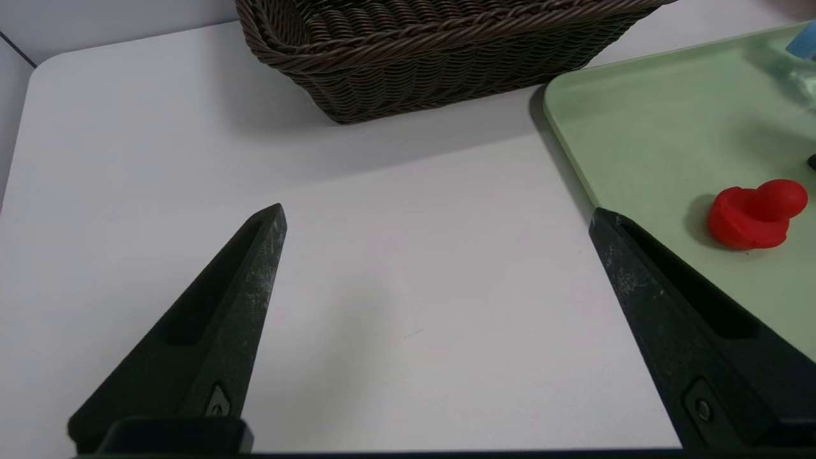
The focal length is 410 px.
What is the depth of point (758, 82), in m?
0.346
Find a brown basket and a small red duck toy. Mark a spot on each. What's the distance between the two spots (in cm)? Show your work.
Brown basket: at (386, 58), depth ≈ 24.5 cm
Small red duck toy: at (752, 212), depth ≈ 26.3 cm
Gap across the image ≈ 25.3 cm
Depth gap = 26.3 − 24.5 = 1.8 cm
Distance = √(gap across the image² + depth gap²) = √(25.3² + 1.8²) = 25.4 cm
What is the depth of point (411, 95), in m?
0.314
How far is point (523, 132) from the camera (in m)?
0.330
